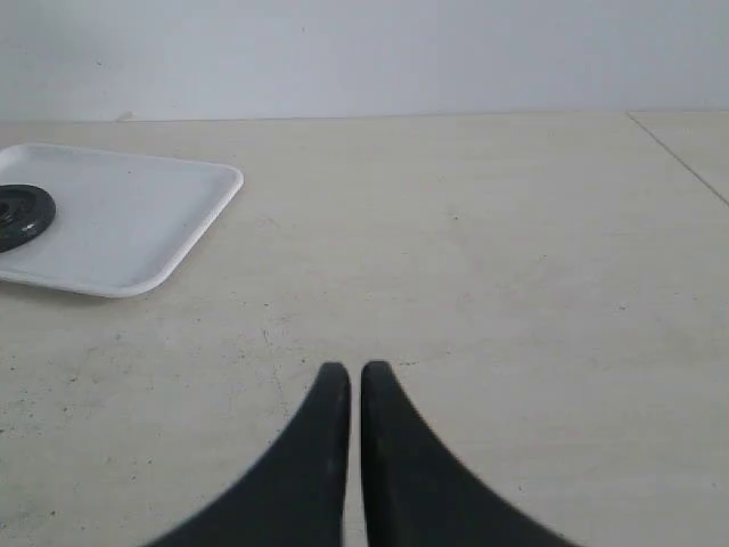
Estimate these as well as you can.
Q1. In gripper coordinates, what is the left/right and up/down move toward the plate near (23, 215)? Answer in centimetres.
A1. Move the gripper 27.1 centimetres left and 6.3 centimetres down.

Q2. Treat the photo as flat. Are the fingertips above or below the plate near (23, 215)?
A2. The fingertips appear below the plate near (23, 215) in the photo.

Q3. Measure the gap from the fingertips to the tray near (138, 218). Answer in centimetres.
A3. Something like 42.0 centimetres.

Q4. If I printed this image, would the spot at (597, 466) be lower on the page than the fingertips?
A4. Yes.

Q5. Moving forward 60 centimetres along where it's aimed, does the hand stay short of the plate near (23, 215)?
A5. No.

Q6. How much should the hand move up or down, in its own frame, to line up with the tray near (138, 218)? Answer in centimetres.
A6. The TCP, moving up or down in gripper coordinates to center on the tray near (138, 218), needs to go 7.3 centimetres down.

